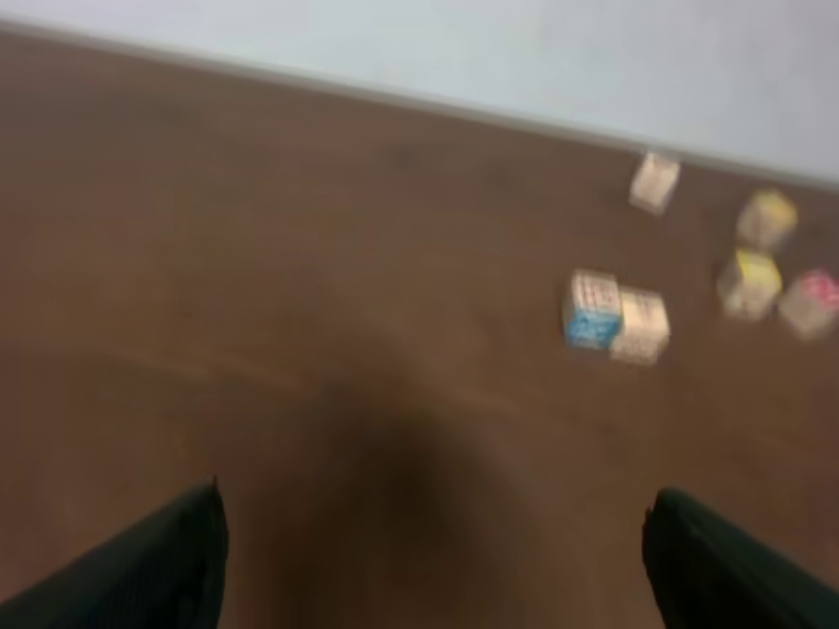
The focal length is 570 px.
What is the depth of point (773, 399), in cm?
38.0
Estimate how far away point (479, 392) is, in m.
0.343
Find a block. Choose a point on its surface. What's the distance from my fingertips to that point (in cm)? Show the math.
Where the fingertips would meet: pixel (431, 516), depth: about 9.5 cm
Block: pixel (750, 285), depth: about 41.5 cm
Ahead = object depth - fingertip depth = 41.5 - 9.5 = 32.0 cm
Right of the fingertips: about 23.1 cm
Down from the fingertips: about -5.6 cm
Straight-line distance = sqrt(ahead^2 + right^2 + down^2) = sqrt(32.0^2 + 23.1^2 + (-5.6)^2) = 39.9 cm
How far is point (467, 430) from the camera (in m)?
0.324
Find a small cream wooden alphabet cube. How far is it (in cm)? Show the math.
Location: (656, 175)
Edges: (644, 208), (665, 156)
Span in the image = sqrt((665 - 644)^2 + (208 - 156)^2) = 56 px
True span: about 4.7 cm
Depth = focal length * true span / span in the image = 570 * 4.7 / 56 = 47.8 cm
